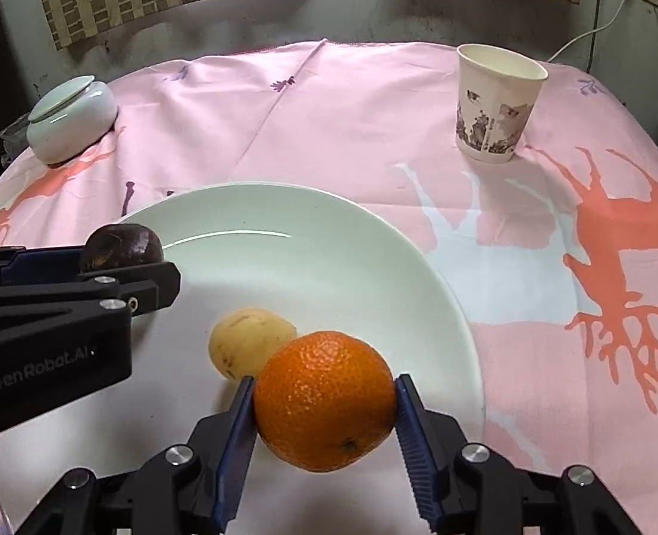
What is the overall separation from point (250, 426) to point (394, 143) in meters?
0.257

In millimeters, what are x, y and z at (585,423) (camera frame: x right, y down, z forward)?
(123, 72, 131)

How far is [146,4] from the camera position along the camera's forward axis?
2.537 feet

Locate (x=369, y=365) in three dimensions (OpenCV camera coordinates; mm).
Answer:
(12, 29, 105)

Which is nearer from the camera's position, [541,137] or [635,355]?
[635,355]

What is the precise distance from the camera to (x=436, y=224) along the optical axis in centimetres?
22.7

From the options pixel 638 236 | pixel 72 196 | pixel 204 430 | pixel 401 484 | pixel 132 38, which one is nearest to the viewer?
pixel 204 430

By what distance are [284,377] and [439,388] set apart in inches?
2.81

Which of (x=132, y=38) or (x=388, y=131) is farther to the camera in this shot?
(x=132, y=38)

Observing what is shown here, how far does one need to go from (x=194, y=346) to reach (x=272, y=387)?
3.82 inches

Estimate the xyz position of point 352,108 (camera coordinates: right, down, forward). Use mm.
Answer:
(23, -157, 337)

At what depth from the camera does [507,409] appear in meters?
0.145

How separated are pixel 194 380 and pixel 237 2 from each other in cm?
104.2

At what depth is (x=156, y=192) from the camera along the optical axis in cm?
28.4

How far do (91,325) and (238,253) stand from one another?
0.473 ft

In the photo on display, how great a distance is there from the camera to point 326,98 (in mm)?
355

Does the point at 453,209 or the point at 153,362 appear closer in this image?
the point at 153,362

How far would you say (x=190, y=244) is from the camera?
0.716ft

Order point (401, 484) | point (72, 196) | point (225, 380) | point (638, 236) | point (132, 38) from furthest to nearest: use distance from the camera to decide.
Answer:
point (132, 38), point (72, 196), point (638, 236), point (225, 380), point (401, 484)

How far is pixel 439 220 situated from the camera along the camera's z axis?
0.229 meters

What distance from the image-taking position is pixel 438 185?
0.827 feet

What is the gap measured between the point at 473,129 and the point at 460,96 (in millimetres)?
28

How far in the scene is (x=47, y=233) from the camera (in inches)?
10.68
